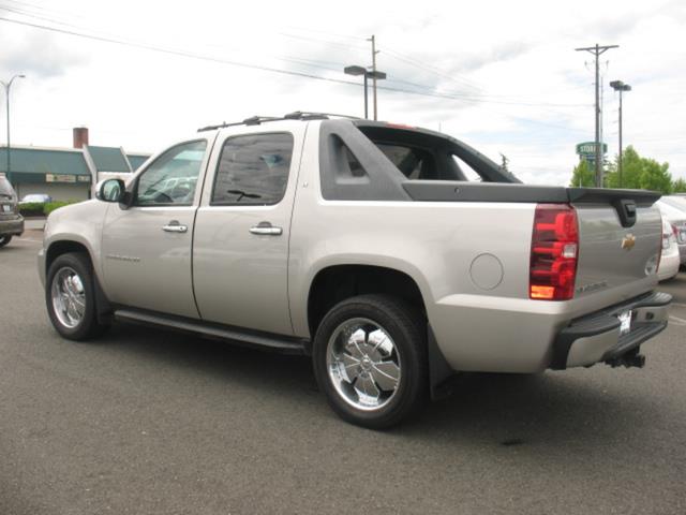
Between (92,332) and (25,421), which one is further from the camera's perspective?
(92,332)

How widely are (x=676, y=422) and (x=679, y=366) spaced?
1.51m

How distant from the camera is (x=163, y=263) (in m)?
5.01

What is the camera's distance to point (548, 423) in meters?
4.15

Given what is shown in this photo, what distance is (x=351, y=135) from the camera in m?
4.23

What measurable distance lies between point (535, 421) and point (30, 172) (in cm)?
5914

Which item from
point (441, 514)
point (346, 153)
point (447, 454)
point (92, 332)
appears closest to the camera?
point (441, 514)

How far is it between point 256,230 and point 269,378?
1263 mm

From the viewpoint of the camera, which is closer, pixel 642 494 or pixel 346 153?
pixel 642 494

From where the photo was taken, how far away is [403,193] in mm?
3830

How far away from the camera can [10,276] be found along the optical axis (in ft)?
35.9

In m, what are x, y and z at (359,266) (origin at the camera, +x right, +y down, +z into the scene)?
(0.10, 0.05, 4.07)

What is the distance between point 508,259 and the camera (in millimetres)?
3369

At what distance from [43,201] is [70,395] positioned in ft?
142

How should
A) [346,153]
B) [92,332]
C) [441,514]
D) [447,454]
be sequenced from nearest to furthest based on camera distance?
[441,514]
[447,454]
[346,153]
[92,332]

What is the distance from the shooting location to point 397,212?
3781mm

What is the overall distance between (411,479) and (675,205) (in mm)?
9601

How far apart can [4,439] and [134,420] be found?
2.30ft

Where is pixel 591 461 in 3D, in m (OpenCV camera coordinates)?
(1.30, 1.07, 3.55)

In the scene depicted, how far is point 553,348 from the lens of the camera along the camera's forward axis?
133 inches

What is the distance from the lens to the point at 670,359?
5.71 m

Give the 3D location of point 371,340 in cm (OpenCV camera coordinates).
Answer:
(17, 48, 396)

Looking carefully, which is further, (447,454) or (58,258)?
(58,258)
